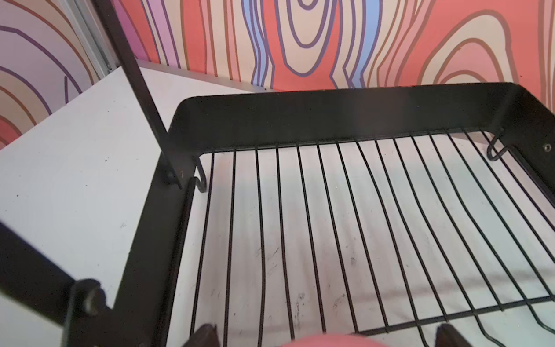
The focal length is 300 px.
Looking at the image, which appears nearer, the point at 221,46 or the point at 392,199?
the point at 392,199

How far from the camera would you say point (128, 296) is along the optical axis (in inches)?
5.58

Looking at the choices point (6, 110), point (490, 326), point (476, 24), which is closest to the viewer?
point (490, 326)

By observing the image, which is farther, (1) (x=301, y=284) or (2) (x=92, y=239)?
(2) (x=92, y=239)

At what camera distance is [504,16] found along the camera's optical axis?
0.786 ft

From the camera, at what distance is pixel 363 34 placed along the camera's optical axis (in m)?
0.303

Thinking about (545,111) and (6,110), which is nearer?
(545,111)

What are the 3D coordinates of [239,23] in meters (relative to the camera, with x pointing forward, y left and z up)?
(0.356, 0.041, 0.163)

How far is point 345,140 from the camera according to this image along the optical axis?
259mm

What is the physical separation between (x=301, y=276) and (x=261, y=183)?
0.263ft

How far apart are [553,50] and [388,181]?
0.202 m

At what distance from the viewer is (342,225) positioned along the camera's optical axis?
0.205 metres

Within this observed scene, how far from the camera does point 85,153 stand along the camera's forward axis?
0.308 metres

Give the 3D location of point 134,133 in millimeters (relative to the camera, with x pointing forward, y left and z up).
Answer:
(323, 139, 37)

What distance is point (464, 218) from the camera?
19.8cm

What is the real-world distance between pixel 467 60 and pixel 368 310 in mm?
253

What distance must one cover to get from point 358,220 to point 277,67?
0.764ft

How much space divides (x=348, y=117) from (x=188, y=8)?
0.811ft

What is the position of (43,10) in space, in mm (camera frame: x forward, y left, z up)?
(382, 258, 172)

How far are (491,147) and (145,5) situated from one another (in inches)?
16.49

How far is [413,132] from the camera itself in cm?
25.8

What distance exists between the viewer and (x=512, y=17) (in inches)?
9.34

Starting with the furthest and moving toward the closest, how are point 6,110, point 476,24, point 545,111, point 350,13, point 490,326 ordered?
point 6,110, point 350,13, point 476,24, point 545,111, point 490,326
